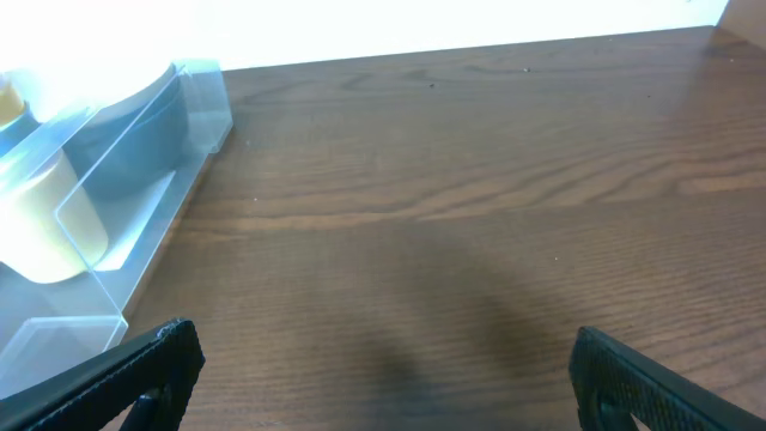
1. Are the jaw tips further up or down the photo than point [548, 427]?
Up
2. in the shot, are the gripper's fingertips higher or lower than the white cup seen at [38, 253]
Lower
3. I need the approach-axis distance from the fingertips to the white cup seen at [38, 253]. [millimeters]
152 mm
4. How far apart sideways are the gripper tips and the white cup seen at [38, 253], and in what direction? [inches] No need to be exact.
Left: 9 in
